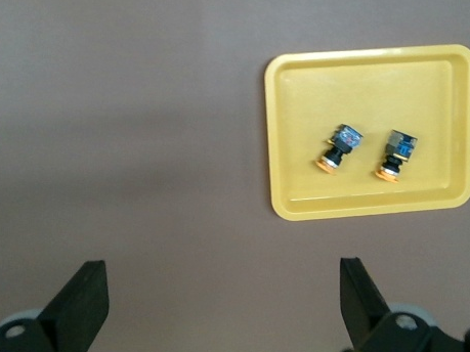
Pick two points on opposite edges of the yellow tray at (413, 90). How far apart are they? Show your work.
Real span: about 26.0 cm
Edges: (369, 50), (378, 213)
Span in the image = sqrt((378 - 369)^2 + (213 - 50)^2) = 163 px
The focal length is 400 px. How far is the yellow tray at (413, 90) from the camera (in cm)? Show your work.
Depth = focal length * real span / span in the image = 400 * 26.0 / 163 = 63.8 cm
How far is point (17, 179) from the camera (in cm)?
62.6
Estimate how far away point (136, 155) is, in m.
0.63
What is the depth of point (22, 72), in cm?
60.2
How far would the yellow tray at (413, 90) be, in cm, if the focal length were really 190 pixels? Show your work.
Depth = focal length * real span / span in the image = 190 * 26.0 / 163 = 30.3 cm
